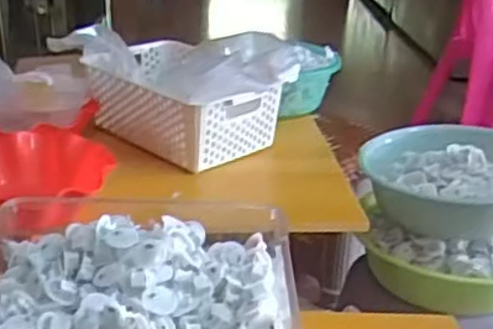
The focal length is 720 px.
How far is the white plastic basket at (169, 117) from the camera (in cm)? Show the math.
Opposite edges: (82, 63), (269, 146)
Physical span ≈ 33.0 cm
Span in the image = sqrt((269 - 82)^2 + (146 - 63)^2) = 205 px
Distance from the camera = focal length * physical span / span in the image = 720 * 33.0 / 205 = 115.9 cm
